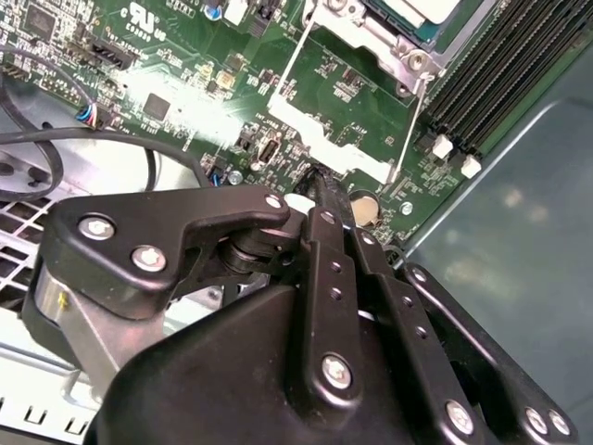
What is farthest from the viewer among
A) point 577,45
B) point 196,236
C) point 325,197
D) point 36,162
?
point 36,162

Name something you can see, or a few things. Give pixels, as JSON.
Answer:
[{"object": "cpu", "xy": [422, 10]}]

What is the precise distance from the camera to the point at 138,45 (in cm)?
17.0

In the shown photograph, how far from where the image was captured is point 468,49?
174 millimetres

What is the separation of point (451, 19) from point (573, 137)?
7.7 cm

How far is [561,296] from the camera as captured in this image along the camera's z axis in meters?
0.137

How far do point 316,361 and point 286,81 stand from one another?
14.9 centimetres

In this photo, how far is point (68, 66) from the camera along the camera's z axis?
173mm

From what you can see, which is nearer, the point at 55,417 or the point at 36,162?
the point at 55,417

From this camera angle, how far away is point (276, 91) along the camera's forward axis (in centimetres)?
18.1

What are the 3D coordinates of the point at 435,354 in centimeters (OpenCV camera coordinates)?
(3.2, 3.0, 8.2)

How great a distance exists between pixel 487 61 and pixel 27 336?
24.3 cm

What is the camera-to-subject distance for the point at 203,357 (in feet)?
0.207

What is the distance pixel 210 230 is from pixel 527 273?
134 millimetres

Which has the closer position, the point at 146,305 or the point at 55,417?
the point at 146,305

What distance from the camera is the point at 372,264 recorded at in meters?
0.118

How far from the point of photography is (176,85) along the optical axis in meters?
0.179

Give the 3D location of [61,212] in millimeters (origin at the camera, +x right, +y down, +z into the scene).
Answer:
(-46, -1, 71)
